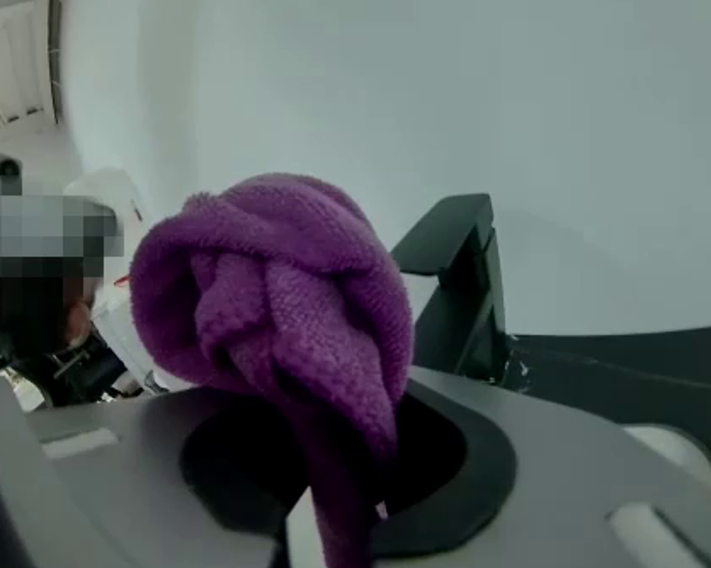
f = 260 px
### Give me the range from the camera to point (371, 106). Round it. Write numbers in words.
Twenty centimetres.

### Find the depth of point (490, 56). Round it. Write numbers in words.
Thirteen centimetres.

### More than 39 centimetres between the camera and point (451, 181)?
No.

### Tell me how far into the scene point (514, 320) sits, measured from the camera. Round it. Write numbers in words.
Twenty-six centimetres.

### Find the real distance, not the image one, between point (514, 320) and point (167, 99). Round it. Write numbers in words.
Sixty-nine centimetres.

